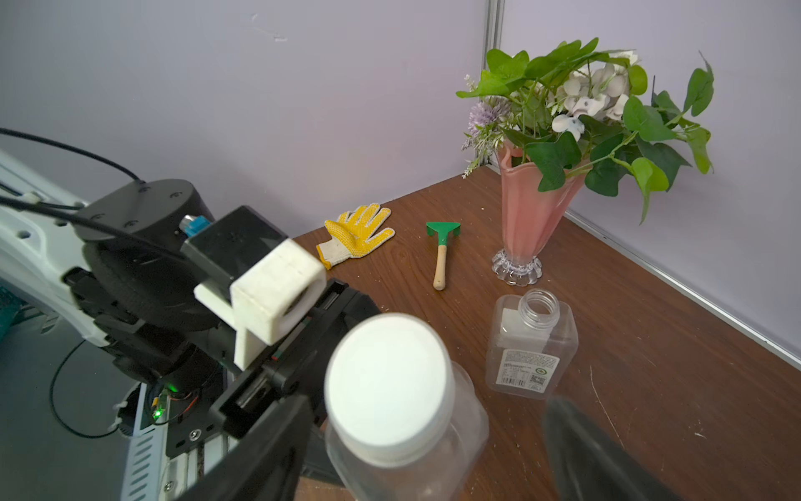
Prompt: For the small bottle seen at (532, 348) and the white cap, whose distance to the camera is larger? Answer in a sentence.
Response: My answer is the small bottle.

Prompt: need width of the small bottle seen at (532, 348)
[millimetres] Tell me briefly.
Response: Around 92 millimeters, I'd say.

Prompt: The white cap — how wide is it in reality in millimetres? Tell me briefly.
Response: Close to 35 millimeters.

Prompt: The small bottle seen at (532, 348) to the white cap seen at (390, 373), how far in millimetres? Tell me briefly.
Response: ~280 millimeters

